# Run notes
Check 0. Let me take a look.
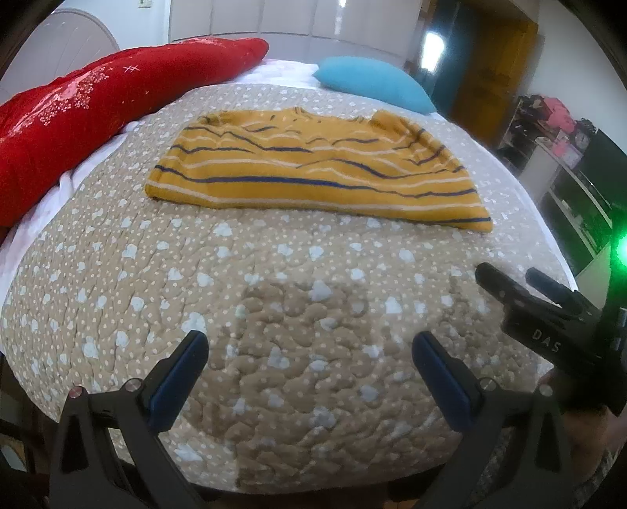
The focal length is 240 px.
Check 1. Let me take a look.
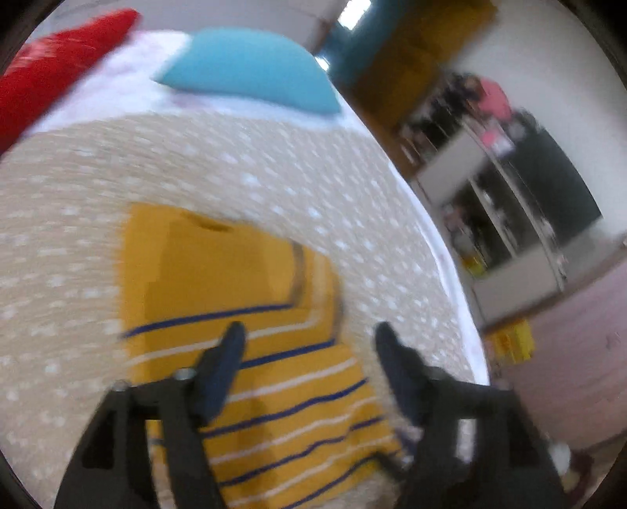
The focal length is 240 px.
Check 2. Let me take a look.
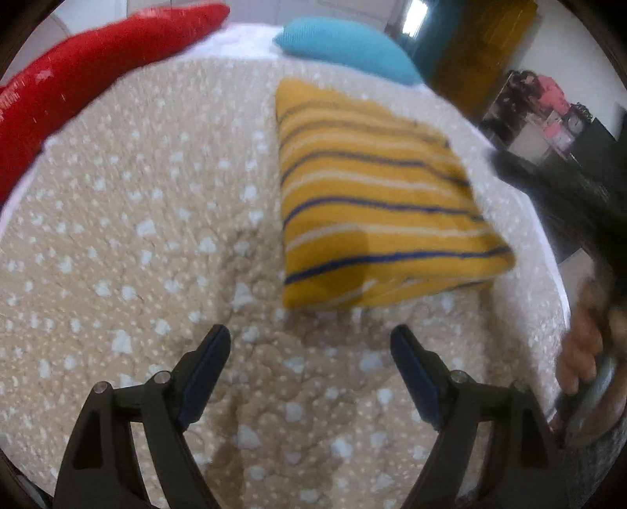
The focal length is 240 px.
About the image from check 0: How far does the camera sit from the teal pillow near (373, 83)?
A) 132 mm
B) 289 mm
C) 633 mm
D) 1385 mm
C) 633 mm
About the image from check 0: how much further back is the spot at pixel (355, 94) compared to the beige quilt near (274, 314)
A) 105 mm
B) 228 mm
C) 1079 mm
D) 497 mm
D) 497 mm
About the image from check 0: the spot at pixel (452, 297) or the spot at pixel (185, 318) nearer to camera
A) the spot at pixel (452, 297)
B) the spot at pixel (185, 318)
B) the spot at pixel (185, 318)
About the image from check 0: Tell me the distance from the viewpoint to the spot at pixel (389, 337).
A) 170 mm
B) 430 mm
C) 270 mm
A) 170 mm
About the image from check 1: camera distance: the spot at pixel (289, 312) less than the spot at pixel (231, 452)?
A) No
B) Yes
A) No
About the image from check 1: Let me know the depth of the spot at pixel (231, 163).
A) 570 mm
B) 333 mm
B) 333 mm
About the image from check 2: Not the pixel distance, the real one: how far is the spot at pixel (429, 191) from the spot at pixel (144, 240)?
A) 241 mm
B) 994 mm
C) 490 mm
A) 241 mm
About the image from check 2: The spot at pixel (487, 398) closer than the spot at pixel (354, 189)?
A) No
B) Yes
B) Yes
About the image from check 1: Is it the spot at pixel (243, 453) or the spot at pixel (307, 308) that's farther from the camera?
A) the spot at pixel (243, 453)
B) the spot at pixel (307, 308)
B) the spot at pixel (307, 308)
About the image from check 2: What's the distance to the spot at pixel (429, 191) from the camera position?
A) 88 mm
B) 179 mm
B) 179 mm
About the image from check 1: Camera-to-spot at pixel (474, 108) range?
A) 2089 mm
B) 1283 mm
B) 1283 mm
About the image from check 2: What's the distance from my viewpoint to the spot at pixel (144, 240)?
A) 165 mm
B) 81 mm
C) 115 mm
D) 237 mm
A) 165 mm
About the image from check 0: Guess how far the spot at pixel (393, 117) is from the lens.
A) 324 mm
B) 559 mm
A) 324 mm
